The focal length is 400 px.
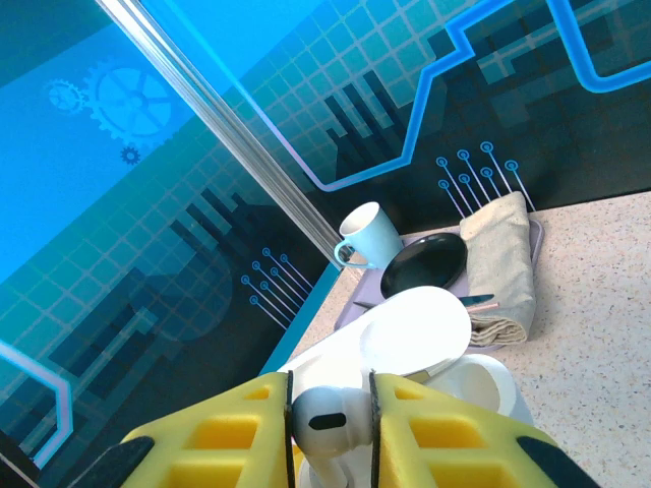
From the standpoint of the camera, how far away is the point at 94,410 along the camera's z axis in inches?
23.02

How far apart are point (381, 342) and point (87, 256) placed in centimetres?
63.3

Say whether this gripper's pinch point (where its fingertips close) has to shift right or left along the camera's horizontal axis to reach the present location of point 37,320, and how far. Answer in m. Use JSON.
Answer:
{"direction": "left", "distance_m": 0.411}

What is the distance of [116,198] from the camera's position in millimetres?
644

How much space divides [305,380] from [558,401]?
1.219 ft

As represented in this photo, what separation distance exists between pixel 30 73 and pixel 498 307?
29.03 inches

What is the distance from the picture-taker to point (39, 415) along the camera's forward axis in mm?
544

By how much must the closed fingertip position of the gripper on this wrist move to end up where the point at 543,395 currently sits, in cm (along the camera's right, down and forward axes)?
(21.1, 11.0, 29.4)

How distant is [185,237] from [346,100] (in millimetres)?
363

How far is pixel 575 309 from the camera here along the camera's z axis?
43.2 cm

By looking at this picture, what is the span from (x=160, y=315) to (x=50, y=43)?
1.502 ft

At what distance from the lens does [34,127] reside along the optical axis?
58.3 centimetres

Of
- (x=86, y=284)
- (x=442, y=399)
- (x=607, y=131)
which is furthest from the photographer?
(x=86, y=284)

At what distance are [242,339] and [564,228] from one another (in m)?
0.562

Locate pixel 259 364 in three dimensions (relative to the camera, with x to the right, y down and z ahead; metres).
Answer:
(-0.130, 0.225, 0.769)

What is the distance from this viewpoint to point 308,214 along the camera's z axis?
858 millimetres

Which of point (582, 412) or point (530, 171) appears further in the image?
point (530, 171)

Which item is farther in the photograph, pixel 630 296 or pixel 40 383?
pixel 40 383

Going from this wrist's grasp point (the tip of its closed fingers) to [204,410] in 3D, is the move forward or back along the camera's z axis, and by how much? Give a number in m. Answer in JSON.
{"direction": "back", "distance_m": 0.021}

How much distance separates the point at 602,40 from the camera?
404 mm

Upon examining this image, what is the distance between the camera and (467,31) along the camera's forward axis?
461 mm

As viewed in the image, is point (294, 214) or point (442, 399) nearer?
point (442, 399)

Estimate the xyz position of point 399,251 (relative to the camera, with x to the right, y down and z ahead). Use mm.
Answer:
(128, 6, 705)

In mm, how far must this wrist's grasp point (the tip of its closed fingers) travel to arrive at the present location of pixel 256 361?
710

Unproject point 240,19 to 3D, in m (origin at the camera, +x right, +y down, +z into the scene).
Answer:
(-0.132, -0.350, 0.605)

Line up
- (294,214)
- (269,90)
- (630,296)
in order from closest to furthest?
(630,296) → (269,90) → (294,214)

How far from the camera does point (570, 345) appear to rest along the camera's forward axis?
40.6 cm
